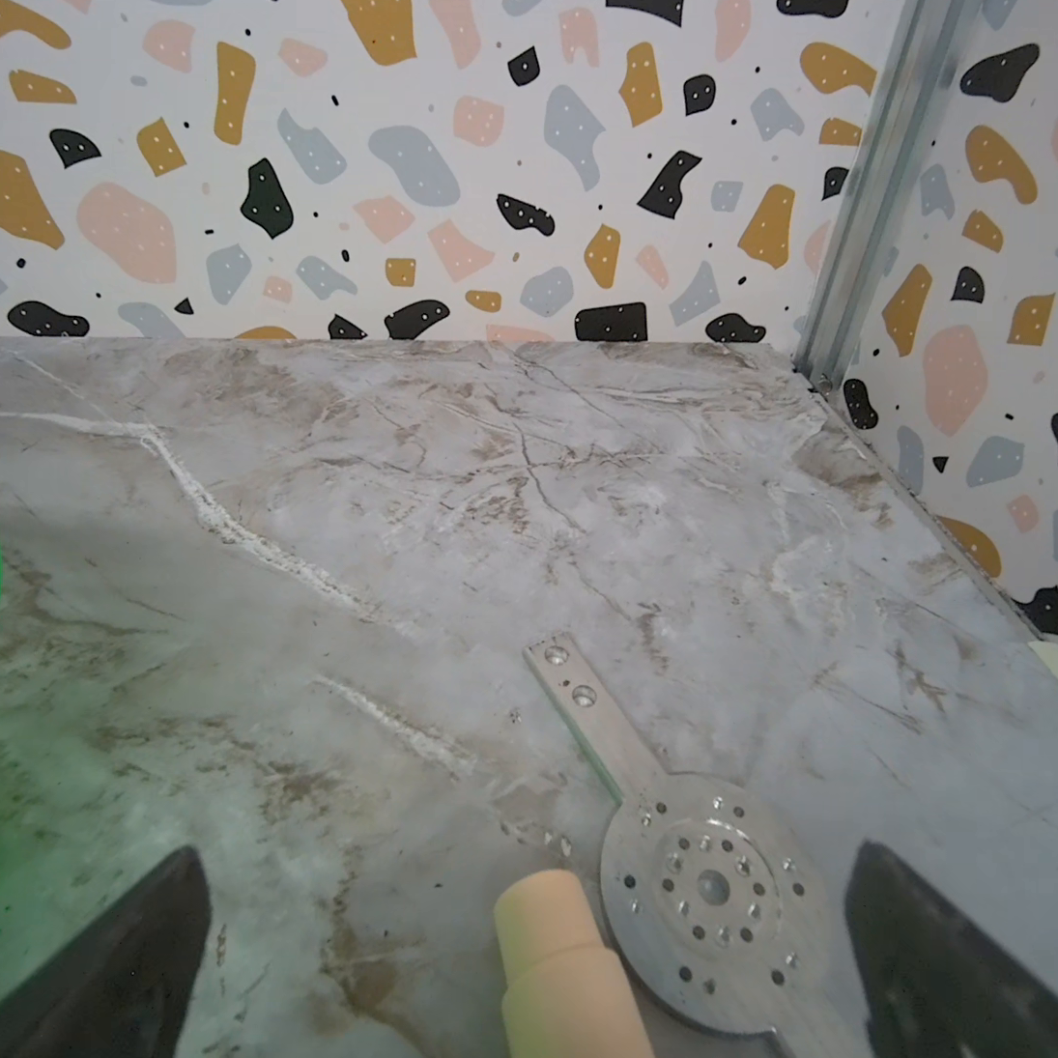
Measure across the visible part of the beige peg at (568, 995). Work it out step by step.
Real size ~ 3.1 cm
Edge pixels: (502, 1019), (625, 975)
Size in pixels = sqrt((625 - 502)**2 + (1019 - 975)**2) = 131 px
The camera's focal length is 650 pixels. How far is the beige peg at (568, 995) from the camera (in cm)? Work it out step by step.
Distance = focal length * real size / size in pixels = 650 * 3.1 / 131 = 15.4 cm
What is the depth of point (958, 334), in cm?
40.6
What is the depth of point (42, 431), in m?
0.35
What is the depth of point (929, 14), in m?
0.39
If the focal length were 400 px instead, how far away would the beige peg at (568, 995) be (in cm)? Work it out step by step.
Distance = focal length * real size / size in pixels = 400 * 3.1 / 131 = 9.5 cm
